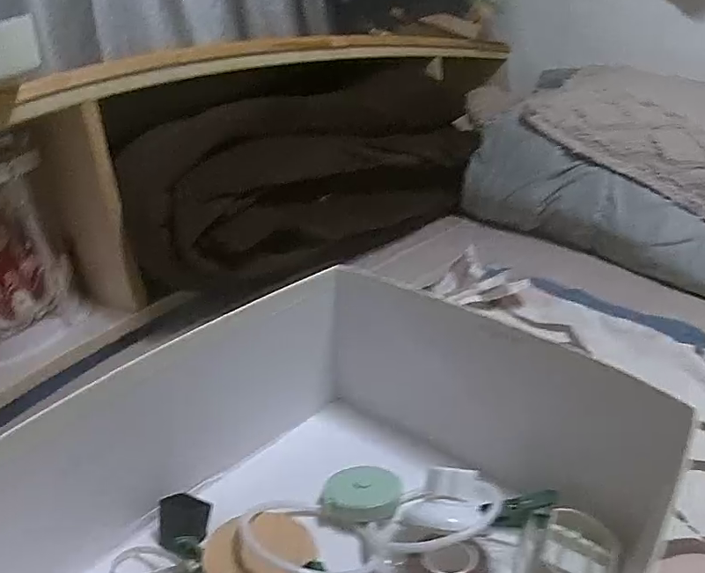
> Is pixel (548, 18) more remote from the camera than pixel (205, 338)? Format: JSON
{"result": true}
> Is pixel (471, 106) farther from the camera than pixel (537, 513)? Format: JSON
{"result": true}
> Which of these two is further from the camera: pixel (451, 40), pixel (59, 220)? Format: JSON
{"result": "pixel (451, 40)"}
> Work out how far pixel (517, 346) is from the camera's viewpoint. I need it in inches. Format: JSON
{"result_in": 12.3}
